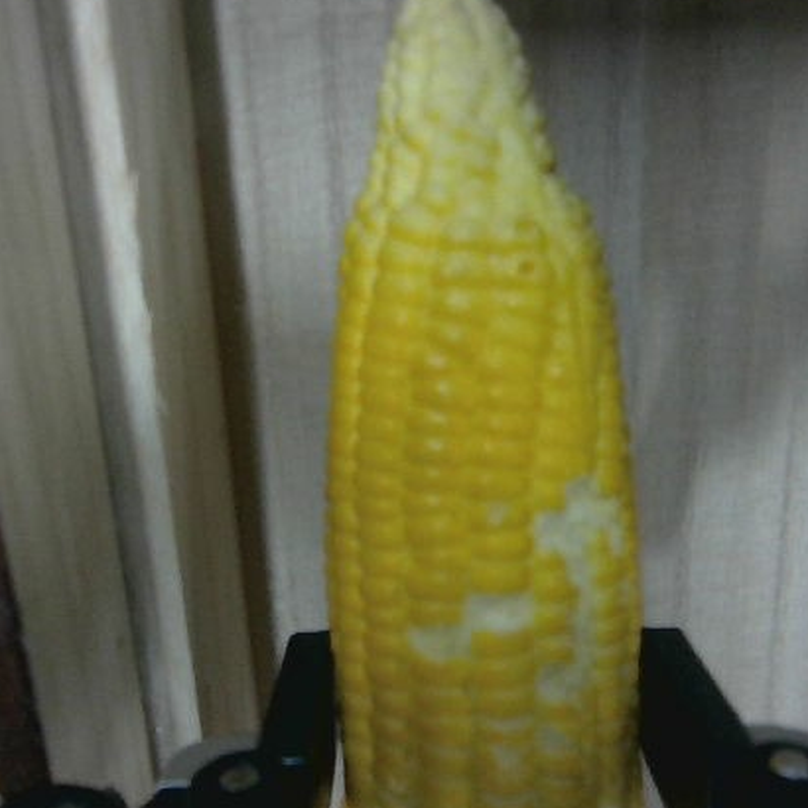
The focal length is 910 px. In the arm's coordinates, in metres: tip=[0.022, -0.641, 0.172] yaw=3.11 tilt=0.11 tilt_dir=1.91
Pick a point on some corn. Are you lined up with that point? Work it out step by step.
Corn: pixel (483, 590)
Going straight down, the gripper lands at: (484, 680)
Offset right in the picture ≈ -0.003 m
Offset up in the picture ≈ 0.032 m
Picture right, in the arm's axes = (cos(yaw), sin(yaw)) = (cos(3.11), sin(3.11)) = (-1.000, 0.032)
Picture up, in the arm's axes = (-sin(yaw), cos(yaw)) = (-0.032, -1.000)
Move = offset right × picture right + offset up × picture up = -0.003 × (-1.000, 0.032) + 0.032 × (-0.032, -1.000) = (0.002, -0.032) m
New position = tip + move = (0.022, -0.641) + (0.002, -0.032) = (0.024, -0.673) m
Length of the move = √(0.002² + (-0.032)²) = 0.032 m
Lined up (within 0.02 m)? 0.032 ≥ 0.02, so no
